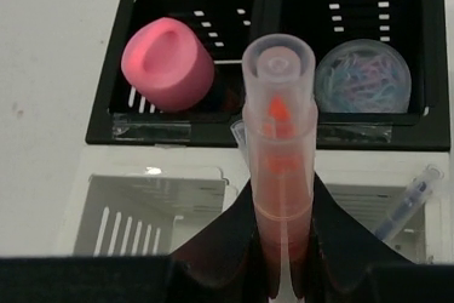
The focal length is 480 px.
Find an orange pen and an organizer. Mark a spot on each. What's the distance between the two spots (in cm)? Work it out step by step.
Orange pen: pixel (279, 177), depth ≈ 9.1 cm
Organizer: pixel (438, 56), depth ≈ 23.1 cm
Difference in the image plane ≈ 8.4 cm
Depth difference = 23.1 - 9.1 = 14.0 cm
Total distance = √(difference in the image plane² + depth difference²) = √(8.4² + 14.0²) = 16.3 cm
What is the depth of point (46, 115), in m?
0.42
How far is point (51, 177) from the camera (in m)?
0.40
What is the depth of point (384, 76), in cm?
29.5
